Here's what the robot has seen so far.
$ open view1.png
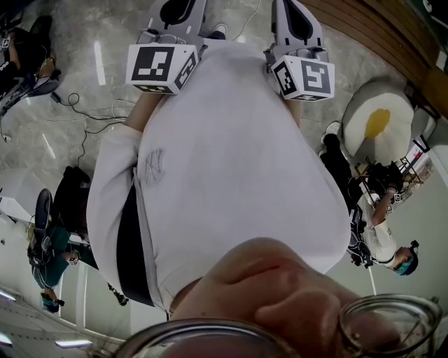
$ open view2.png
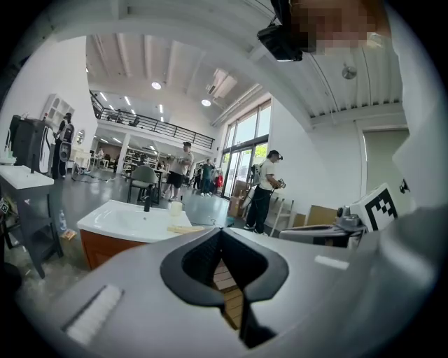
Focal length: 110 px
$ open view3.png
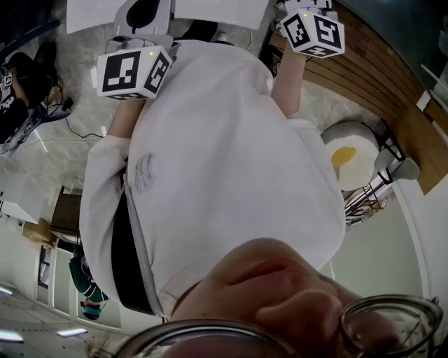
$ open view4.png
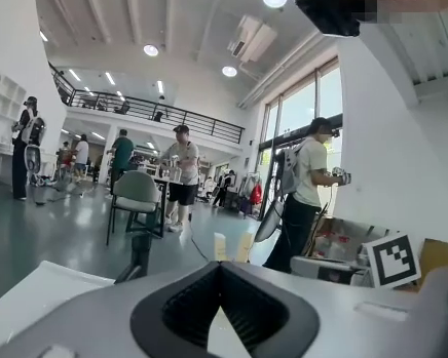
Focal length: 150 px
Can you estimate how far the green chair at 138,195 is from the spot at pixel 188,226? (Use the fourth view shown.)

1.57 metres

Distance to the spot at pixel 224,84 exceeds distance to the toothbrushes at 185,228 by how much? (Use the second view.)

3.50 metres

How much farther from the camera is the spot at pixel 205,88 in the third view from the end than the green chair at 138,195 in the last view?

3.26 metres

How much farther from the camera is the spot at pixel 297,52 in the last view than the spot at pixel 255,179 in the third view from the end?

1.64 metres

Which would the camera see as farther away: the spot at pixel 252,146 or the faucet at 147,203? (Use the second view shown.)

The spot at pixel 252,146

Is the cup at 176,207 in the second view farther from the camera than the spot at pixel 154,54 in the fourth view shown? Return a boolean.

False

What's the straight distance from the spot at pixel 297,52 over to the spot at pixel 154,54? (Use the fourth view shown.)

4.61 metres

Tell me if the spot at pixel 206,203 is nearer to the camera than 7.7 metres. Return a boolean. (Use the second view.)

True

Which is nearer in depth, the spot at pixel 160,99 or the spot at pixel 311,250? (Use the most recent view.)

The spot at pixel 311,250

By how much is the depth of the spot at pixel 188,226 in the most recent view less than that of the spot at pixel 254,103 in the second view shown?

1.53 metres

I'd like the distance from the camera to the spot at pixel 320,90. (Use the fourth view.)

3.48 metres

